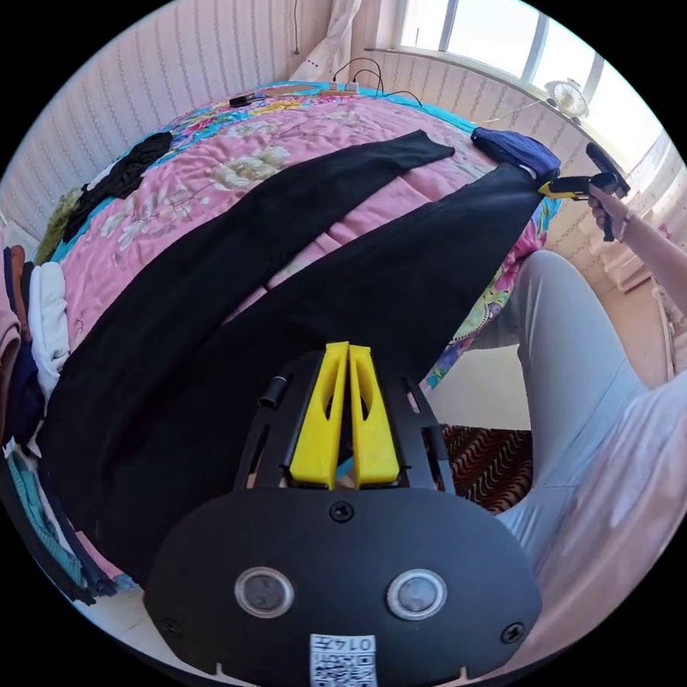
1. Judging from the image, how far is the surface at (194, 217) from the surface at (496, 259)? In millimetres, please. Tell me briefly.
The estimated distance from the surface at (496, 259) to the surface at (194, 217) is 476 millimetres.
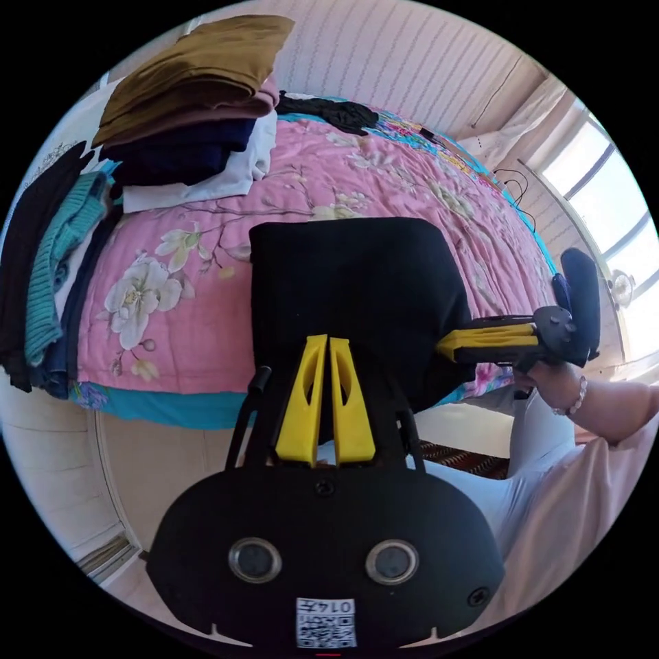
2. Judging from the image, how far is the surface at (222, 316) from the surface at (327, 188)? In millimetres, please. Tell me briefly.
The estimated distance from the surface at (327, 188) to the surface at (222, 316) is 271 millimetres.
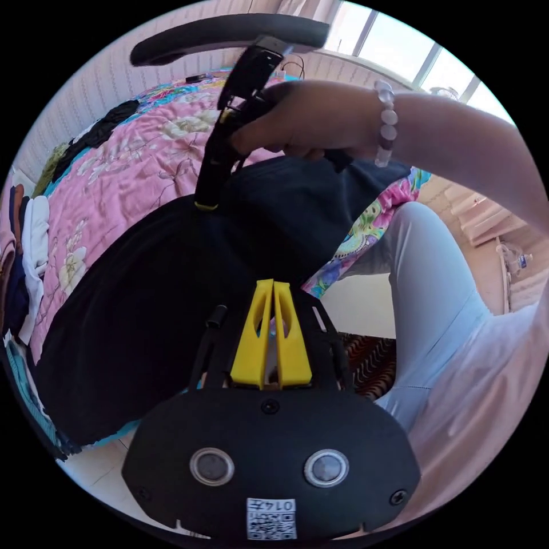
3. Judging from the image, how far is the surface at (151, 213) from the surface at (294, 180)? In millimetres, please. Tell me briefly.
The estimated distance from the surface at (294, 180) to the surface at (151, 213) is 201 millimetres.
